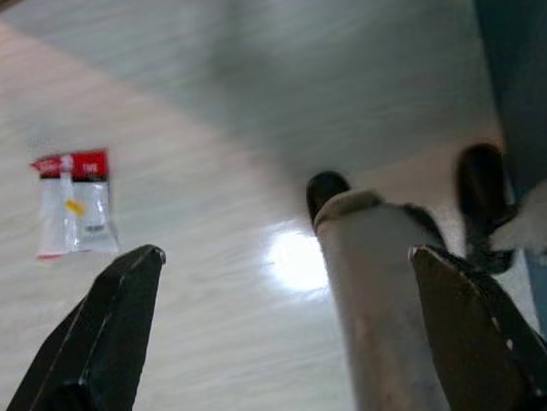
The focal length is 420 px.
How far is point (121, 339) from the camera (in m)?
0.080
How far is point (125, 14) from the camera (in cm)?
59.6
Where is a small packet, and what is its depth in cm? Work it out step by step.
Pixel: (76, 224)
Edges: (70, 153), (78, 252)
Apparent span = √((78 − 70)² + (252 − 153)²) = 99 px
Real span ≈ 15.5 cm
Distance = focal length × real span ÷ apparent span = 420 × 15.5 ÷ 99 = 65.8 cm
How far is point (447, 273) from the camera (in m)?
0.093
